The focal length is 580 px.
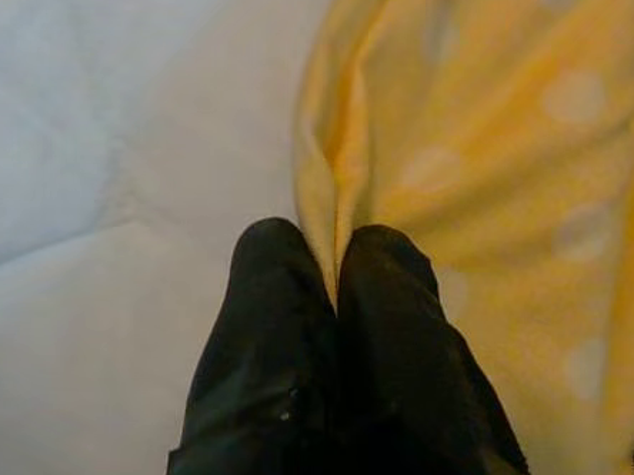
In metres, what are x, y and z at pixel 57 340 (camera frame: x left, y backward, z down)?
(0.070, -0.153, 0.028)

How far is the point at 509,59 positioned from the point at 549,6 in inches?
0.58

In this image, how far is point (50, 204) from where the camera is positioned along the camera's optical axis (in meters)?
0.160

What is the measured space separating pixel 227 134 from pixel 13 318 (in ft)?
0.256

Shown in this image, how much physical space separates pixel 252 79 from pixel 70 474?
0.393 feet

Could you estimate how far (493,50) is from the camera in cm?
11.7

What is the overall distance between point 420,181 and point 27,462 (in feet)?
0.409

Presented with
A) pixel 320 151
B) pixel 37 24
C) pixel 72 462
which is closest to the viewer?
pixel 320 151

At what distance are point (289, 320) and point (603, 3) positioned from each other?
0.327 ft

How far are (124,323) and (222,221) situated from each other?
37mm

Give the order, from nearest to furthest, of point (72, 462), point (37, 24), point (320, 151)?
1. point (320, 151)
2. point (72, 462)
3. point (37, 24)

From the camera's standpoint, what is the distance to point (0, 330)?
15.4cm

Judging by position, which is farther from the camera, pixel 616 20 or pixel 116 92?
pixel 116 92

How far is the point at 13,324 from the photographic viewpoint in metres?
0.154

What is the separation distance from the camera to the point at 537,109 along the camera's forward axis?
11.4 centimetres

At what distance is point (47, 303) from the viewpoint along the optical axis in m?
0.155

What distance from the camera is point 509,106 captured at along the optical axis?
115mm

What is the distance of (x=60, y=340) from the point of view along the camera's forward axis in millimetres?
153

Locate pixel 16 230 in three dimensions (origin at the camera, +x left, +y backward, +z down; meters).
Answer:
(0.085, -0.158, -0.002)

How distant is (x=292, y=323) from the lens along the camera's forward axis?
0.067m

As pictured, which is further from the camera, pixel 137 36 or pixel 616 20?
pixel 137 36

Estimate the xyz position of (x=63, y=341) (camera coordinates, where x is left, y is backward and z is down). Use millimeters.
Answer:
(68, -153, 28)
